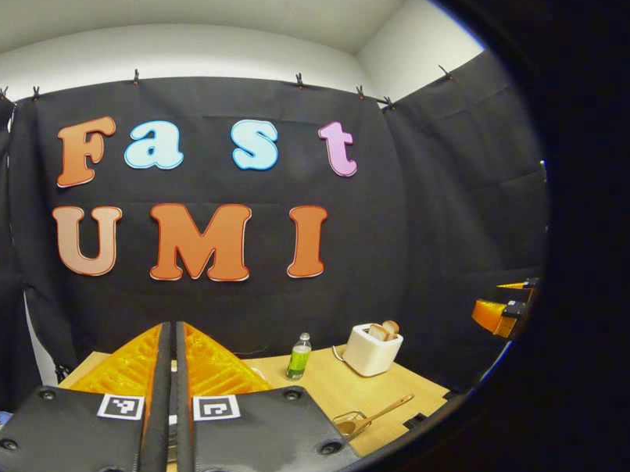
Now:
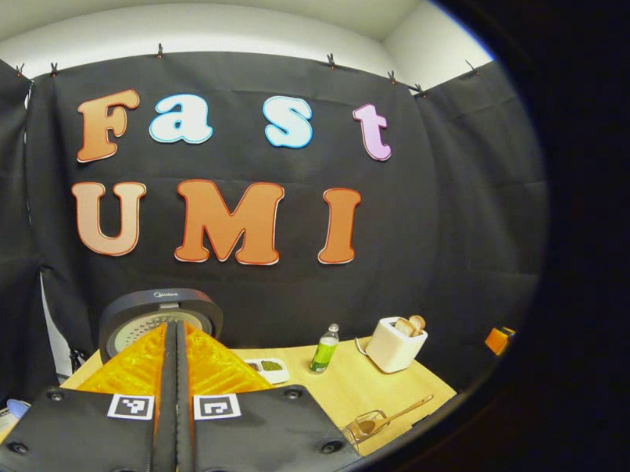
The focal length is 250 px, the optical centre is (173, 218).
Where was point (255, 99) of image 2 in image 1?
[224, 124]
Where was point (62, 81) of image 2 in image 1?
[43, 106]
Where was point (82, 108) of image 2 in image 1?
[62, 134]
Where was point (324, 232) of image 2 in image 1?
[292, 248]
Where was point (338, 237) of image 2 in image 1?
[306, 252]
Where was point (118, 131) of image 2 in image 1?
[95, 157]
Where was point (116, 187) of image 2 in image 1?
[94, 212]
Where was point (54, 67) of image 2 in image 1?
[36, 91]
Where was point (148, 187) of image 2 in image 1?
[124, 211]
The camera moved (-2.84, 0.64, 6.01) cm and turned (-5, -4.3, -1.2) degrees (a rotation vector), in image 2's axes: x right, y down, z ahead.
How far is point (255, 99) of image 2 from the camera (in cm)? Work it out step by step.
Match in image 1: (224, 124)
Lens distortion: too large to triangulate
Depth ≈ 82.1 cm
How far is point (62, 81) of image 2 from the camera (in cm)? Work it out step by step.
Match in image 1: (43, 106)
Lens distortion: too large to triangulate
Depth ≈ 96.9 cm
